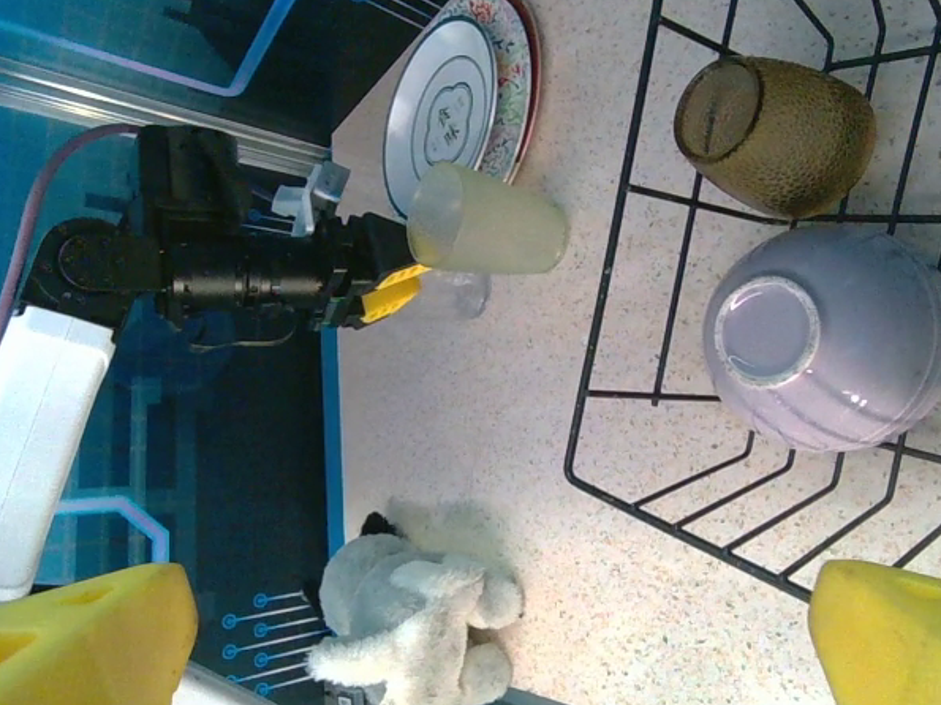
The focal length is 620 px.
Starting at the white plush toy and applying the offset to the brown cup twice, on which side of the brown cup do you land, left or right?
Right.

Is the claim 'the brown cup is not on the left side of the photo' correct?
Yes.

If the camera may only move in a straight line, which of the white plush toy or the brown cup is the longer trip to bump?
The white plush toy.

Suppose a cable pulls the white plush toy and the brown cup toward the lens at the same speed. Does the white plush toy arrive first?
No.

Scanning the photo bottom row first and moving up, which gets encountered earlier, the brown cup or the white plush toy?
The white plush toy.

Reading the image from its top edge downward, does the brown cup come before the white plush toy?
Yes.

